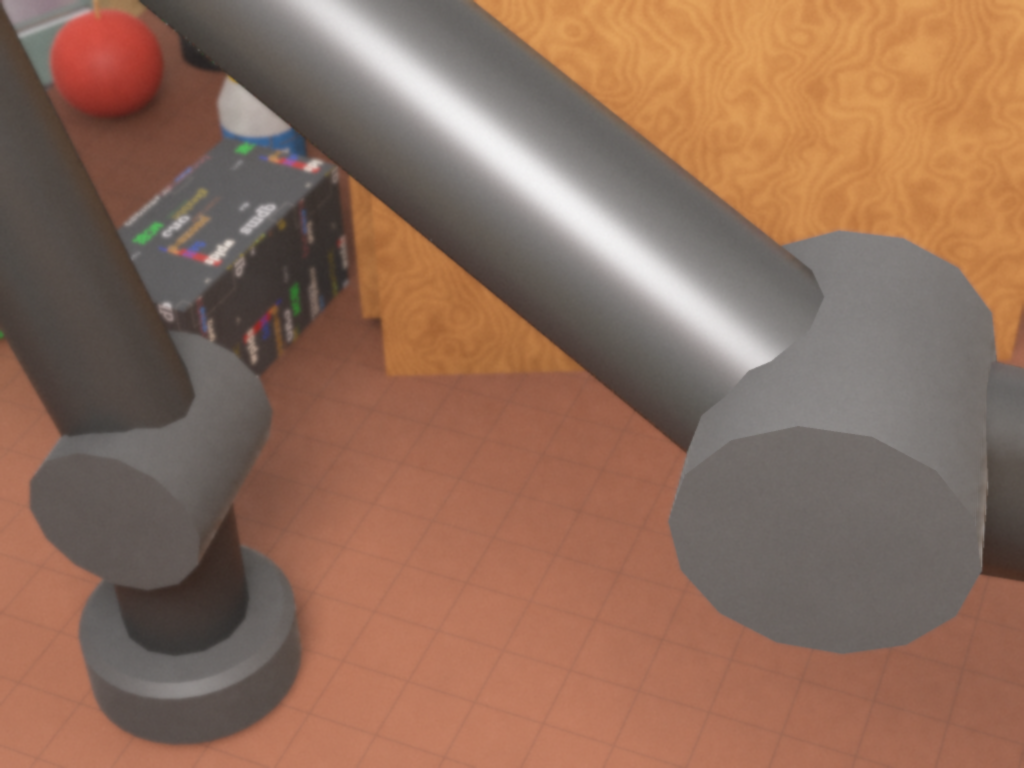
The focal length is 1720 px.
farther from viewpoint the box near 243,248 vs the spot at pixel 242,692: the box near 243,248
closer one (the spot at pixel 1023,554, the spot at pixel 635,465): the spot at pixel 1023,554
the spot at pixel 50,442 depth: 0.798 metres
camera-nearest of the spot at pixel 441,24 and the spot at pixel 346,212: the spot at pixel 441,24
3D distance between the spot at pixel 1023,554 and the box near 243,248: 0.483 metres
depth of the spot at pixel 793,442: 0.338 metres
